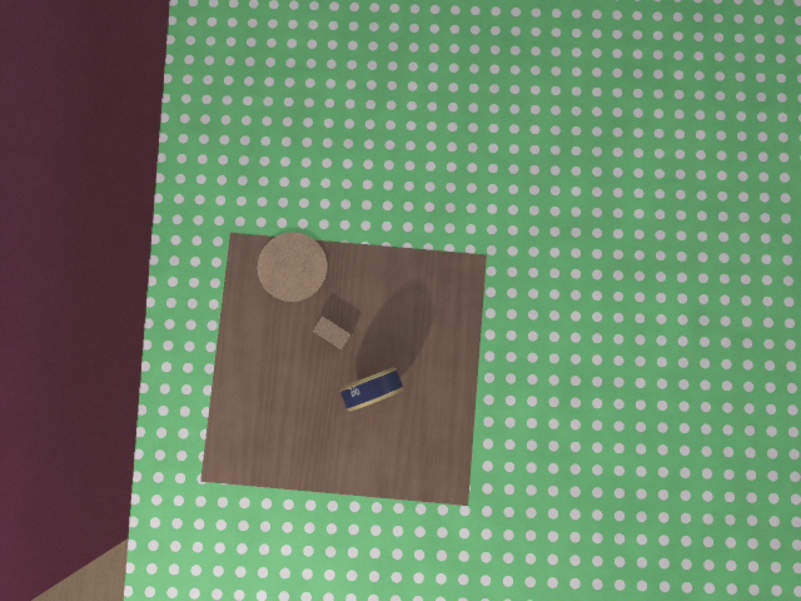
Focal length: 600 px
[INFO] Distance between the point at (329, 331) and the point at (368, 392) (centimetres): 12.1
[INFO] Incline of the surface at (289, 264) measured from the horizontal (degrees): 0
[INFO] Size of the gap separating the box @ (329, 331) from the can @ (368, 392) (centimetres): 5.0
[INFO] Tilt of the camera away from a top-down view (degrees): 6
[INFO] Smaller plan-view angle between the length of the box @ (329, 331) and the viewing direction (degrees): 57
